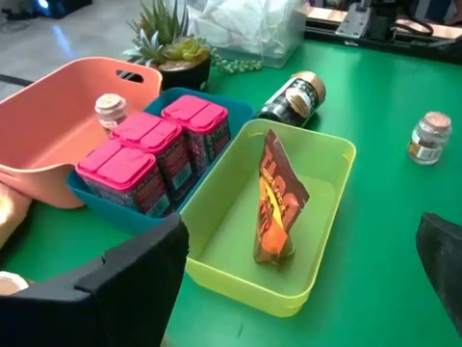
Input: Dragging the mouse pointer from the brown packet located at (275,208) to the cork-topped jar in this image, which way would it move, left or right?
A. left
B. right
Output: B
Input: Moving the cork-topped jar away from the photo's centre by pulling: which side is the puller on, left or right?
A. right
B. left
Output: A
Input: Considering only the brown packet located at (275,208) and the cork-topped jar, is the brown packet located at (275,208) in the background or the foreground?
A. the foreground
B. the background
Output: A
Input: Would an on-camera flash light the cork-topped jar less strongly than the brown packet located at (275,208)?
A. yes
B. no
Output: A
